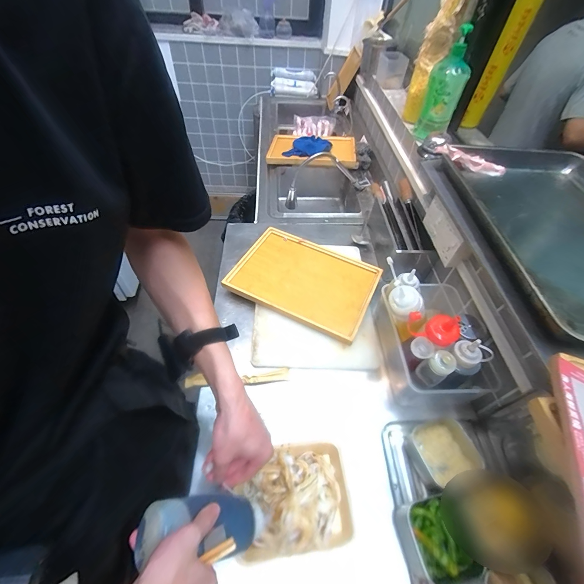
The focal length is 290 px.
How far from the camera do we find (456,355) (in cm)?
54.6

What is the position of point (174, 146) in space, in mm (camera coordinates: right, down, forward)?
(-112, -138, 279)

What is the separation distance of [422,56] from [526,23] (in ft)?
0.949

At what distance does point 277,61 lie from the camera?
1.874m

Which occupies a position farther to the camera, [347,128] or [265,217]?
[347,128]

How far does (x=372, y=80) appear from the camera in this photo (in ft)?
4.605

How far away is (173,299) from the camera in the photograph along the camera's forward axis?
40.3 cm

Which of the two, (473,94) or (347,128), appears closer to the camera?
(473,94)

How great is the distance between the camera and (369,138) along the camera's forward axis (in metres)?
1.411

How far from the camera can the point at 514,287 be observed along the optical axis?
506 mm

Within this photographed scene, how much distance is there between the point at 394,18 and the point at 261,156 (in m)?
0.987

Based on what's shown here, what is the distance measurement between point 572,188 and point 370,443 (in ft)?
2.734

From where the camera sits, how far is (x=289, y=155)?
4.395ft

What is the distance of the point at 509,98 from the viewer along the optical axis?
1630 millimetres

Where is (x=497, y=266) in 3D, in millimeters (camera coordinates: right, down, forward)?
(386, -47, 549)

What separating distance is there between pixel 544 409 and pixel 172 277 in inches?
19.95

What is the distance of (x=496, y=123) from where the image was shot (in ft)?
5.732

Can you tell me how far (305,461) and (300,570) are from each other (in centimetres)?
22.2

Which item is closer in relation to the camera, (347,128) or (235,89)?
(347,128)

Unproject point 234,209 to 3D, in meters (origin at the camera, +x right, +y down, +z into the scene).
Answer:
(-0.305, -0.434, 1.545)

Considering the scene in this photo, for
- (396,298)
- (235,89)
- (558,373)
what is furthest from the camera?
(235,89)

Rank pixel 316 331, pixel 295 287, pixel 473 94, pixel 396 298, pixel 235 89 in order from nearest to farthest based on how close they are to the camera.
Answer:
pixel 396 298 → pixel 316 331 → pixel 295 287 → pixel 473 94 → pixel 235 89

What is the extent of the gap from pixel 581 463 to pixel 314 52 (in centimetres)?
230.8
